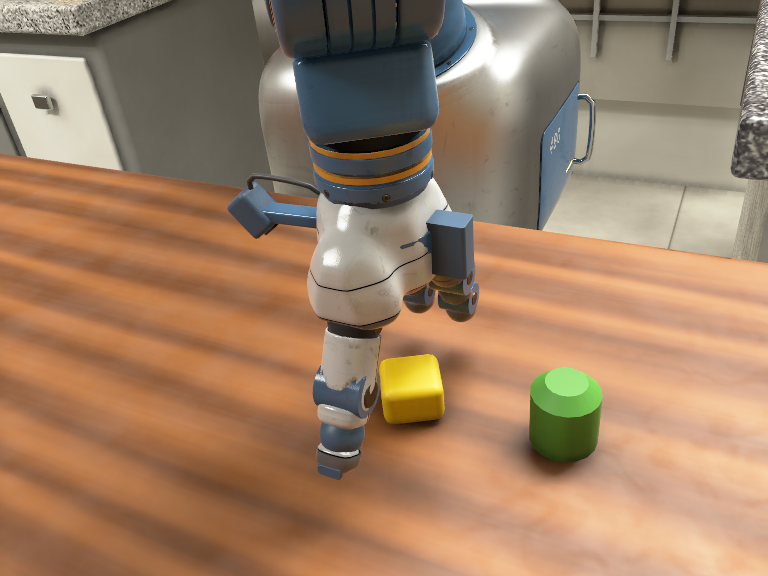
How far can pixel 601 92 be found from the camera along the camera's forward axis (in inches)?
93.15

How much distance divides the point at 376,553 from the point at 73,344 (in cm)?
30.9

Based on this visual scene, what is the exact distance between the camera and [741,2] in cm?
205.0

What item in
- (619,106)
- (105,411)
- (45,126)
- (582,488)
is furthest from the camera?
(619,106)

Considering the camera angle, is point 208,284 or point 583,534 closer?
point 583,534

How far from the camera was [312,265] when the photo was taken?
1.137 feet

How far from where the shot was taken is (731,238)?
7.366 ft

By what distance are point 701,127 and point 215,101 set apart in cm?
162.3

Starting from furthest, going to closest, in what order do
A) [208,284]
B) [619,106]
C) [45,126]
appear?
[619,106]
[45,126]
[208,284]

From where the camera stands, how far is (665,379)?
0.452m

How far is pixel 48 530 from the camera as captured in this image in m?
0.401

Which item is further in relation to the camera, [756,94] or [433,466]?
[756,94]

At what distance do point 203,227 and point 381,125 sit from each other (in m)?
0.407

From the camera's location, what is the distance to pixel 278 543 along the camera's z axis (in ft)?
1.245

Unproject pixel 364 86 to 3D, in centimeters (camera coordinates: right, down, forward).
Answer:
(-0.8, -8.8, 30.8)

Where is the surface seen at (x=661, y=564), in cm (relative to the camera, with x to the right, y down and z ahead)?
(13.7, 13.6, 34.8)

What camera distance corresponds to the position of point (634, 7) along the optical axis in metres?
2.179

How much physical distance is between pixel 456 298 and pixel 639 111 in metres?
2.287

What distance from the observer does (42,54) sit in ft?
6.152

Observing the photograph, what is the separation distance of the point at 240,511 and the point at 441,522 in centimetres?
11.3

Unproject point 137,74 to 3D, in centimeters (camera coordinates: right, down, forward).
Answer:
(-66.4, -57.5, 190.5)

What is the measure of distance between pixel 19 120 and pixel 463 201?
5.753ft

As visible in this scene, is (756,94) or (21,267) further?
(756,94)
